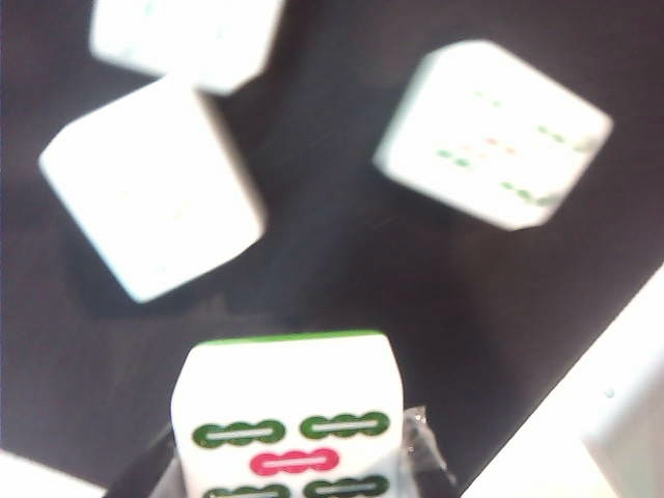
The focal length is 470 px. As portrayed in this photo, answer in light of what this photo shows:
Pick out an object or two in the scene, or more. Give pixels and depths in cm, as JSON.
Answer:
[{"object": "bamboo-marked tile", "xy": [287, 425], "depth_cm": 9.4}]

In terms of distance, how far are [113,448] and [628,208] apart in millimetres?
204

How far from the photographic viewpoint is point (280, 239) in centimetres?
15.3

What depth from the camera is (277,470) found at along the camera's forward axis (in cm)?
9.7

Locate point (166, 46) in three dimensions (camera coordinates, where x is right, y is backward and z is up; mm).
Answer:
(-41, -111, 48)

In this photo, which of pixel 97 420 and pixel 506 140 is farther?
pixel 97 420

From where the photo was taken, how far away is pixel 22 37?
0.412 ft

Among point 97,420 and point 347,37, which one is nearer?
point 347,37

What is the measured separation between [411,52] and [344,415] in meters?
0.100

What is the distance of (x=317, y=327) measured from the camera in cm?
16.7

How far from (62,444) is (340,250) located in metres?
0.125

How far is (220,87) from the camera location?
4.54 inches

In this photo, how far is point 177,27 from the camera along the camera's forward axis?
0.361ft

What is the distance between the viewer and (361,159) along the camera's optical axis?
14.5 centimetres

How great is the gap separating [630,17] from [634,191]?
56 millimetres

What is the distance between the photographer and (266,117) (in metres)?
0.139

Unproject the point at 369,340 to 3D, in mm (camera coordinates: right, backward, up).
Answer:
(6, -102, -20)

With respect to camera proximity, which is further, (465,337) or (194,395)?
(465,337)
